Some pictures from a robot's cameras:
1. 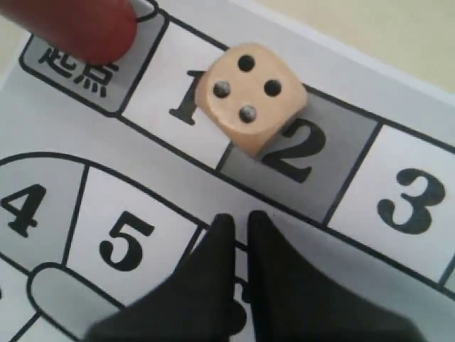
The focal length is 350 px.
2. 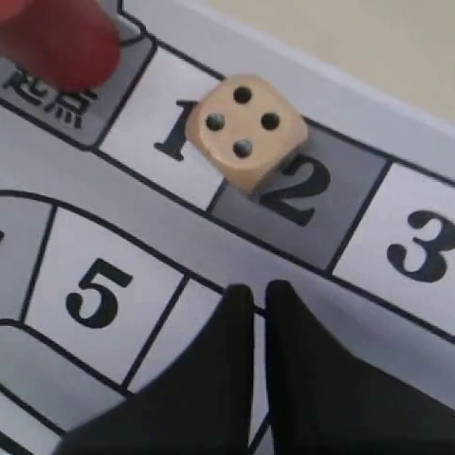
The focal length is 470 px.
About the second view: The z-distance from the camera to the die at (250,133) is 136 millimetres.
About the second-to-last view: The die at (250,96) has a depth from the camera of 112 millimetres.
